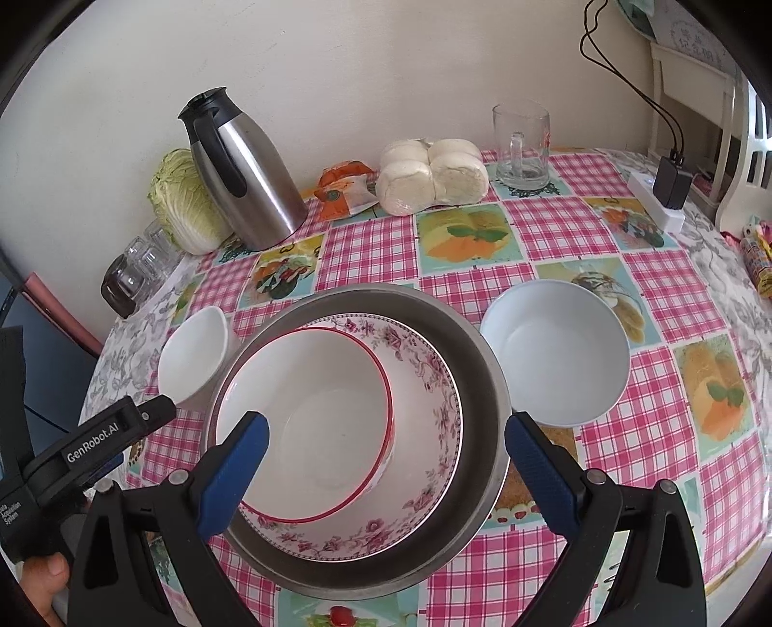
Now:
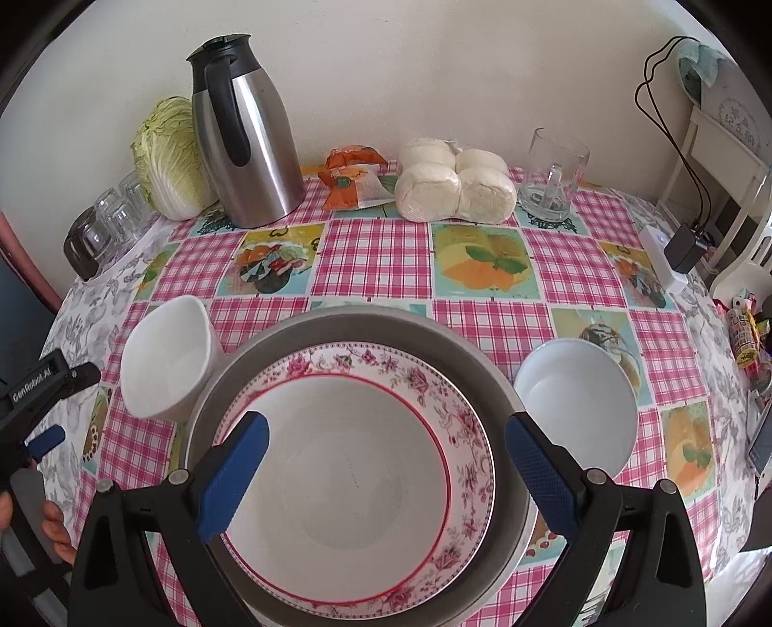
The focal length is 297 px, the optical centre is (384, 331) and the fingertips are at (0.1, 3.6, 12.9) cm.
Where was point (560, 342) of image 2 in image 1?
[537, 286]
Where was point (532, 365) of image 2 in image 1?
[507, 312]
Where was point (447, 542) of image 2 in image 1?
[425, 485]
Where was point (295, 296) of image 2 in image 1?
[302, 296]
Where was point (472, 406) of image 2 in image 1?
[437, 350]
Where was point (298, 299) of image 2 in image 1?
[304, 298]
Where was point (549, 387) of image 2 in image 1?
[529, 333]
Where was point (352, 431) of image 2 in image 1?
[343, 392]
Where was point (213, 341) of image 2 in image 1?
[231, 341]
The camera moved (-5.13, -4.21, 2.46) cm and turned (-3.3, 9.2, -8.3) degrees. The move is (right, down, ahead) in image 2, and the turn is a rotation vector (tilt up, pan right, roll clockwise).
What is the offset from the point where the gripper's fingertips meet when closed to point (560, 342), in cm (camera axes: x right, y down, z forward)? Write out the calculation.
Match in image 1: (537, 286)
Lens distortion: too large to triangulate
Estimated depth ≈ 19.5 cm
Right of the camera ≈ 13.3 cm
Down from the camera ≈ 0.8 cm
From the fingertips = (right, down, depth) - fingertips = (13.3, 0.8, 19.5) - (0.1, 3.6, 12.9) = (13.2, -2.8, 6.6) cm
Between the fingers? no
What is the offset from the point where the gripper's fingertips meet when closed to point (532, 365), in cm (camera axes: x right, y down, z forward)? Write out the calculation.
Match in image 1: (507, 312)
Lens distortion: too large to triangulate
Estimated depth ≈ 19.3 cm
Right of the camera ≈ 10.6 cm
Down from the camera ≈ 2.4 cm
From the fingertips = (right, down, depth) - fingertips = (10.6, 2.4, 19.3) - (0.1, 3.6, 12.9) = (10.5, -1.2, 6.4) cm
Between the fingers? no
